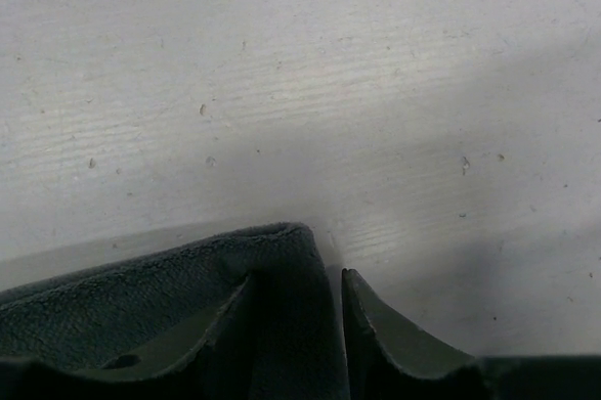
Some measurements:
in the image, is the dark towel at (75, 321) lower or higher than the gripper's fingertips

lower

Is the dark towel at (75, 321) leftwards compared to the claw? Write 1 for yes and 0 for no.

1

